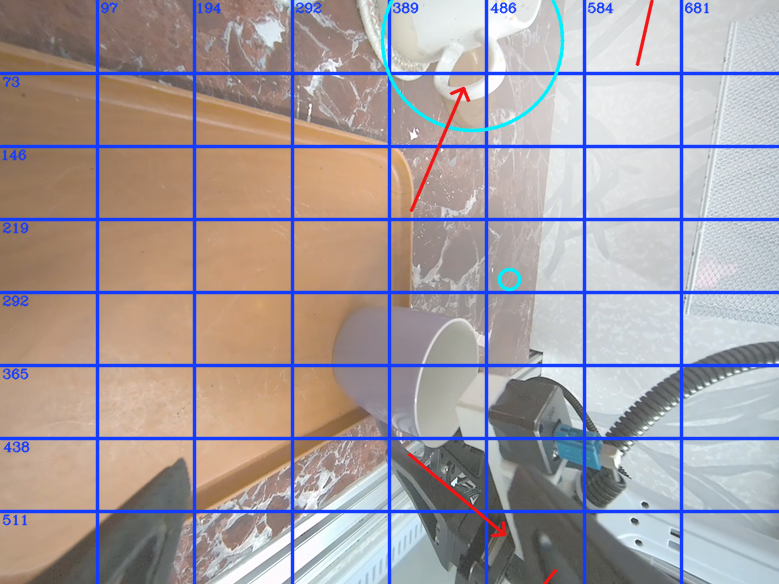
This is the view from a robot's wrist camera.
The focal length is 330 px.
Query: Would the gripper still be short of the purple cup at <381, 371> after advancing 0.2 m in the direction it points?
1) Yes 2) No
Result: 2)
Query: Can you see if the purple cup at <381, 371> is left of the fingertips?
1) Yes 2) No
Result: 2)
